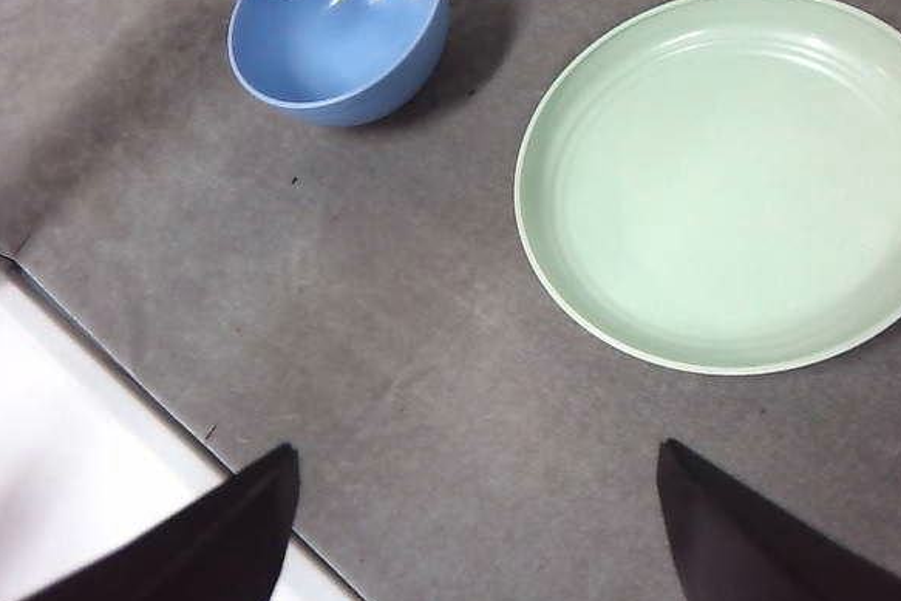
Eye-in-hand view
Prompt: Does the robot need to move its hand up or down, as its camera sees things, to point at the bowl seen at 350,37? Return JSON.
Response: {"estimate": "up"}

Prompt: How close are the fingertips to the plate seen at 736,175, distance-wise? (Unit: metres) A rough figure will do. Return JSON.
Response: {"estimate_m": 0.28}

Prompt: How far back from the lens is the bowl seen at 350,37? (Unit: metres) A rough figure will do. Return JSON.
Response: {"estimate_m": 0.46}

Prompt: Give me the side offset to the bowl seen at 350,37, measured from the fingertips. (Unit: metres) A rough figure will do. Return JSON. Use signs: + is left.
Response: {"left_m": 0.08}

